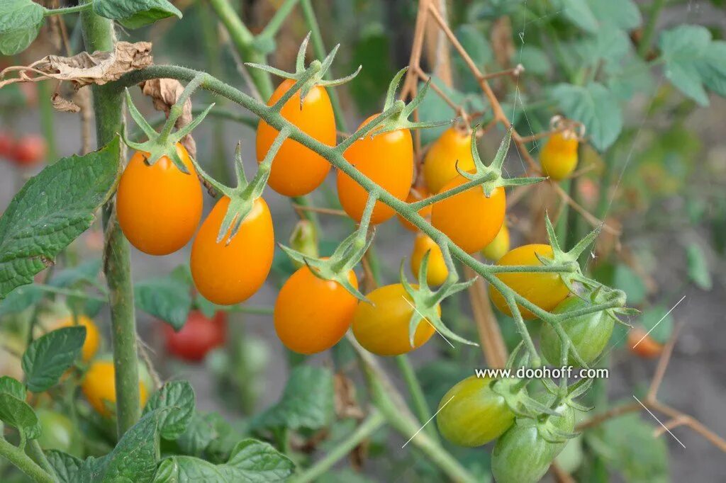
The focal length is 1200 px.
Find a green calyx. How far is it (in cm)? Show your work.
Position in the image: (242, 188)
Opposite edges: (216, 241), (284, 127)
Apparent size = sqrt((284 - 216)^2 + (241 - 127)^2) = 133 px
True size ≈ 4.2 cm
Depth = focal length * true size / apparent size = 1200 * 4.2 / 133 = 37.9 cm
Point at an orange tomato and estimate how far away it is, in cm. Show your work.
Position in the image: (291, 153)
Opposite edges: (290, 195), (310, 89)
Apparent size = sqrt((310 - 290)^2 + (195 - 89)^2) = 108 px
True size ≈ 3.7 cm
Depth = focal length * true size / apparent size = 1200 * 3.7 / 108 = 41.1 cm
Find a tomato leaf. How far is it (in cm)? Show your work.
Position in the image: (232, 471)
Opposite edges: (157, 472), (292, 462)
Apparent size = sqrt((292 - 157)^2 + (472 - 462)^2) = 135 px
True size ≈ 4.9 cm
Depth = focal length * true size / apparent size = 1200 * 4.9 / 135 = 43.6 cm
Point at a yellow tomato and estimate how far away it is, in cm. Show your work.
Position in the image: (447, 158)
Opposite edges: (428, 190), (465, 132)
Apparent size = sqrt((465 - 428)^2 + (190 - 132)^2) = 69 px
True size ≈ 2.8 cm
Depth = focal length * true size / apparent size = 1200 * 2.8 / 69 = 48.7 cm
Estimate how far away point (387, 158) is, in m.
0.406
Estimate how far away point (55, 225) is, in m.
0.390
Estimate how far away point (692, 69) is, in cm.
58.0
